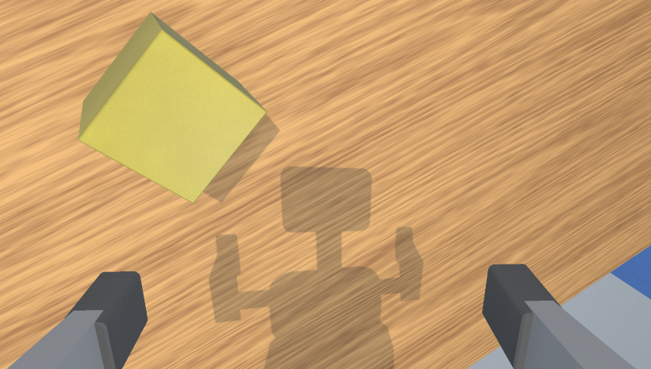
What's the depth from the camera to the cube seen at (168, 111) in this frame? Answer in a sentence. The cube seen at (168, 111) lies at roughly 17.6 cm from the camera.
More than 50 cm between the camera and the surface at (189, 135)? no
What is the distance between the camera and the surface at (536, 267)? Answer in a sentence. The surface at (536, 267) has a depth from the camera of 42.4 cm.
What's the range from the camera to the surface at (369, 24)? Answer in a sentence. In camera coordinates, the surface at (369, 24) has a depth of 25.0 cm.
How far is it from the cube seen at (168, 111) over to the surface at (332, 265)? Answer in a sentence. Measured point to point, the cube seen at (168, 111) and the surface at (332, 265) are 17.8 cm apart.
